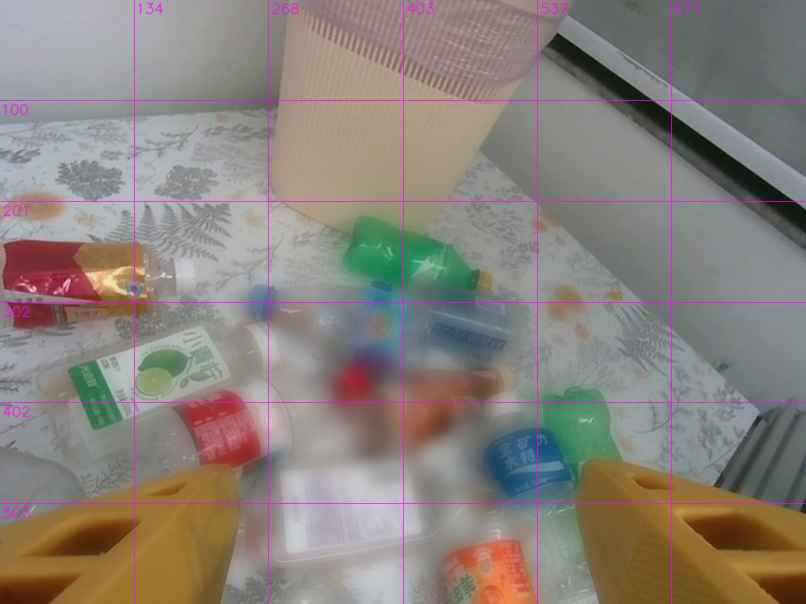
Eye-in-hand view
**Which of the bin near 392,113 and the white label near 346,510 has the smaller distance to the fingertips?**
white label

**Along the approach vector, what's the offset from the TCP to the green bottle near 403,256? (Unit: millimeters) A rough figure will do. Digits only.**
408

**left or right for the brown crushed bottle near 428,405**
right

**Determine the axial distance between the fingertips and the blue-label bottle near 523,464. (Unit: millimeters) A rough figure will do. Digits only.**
225

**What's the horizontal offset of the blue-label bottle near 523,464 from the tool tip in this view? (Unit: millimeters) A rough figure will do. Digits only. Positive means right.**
93

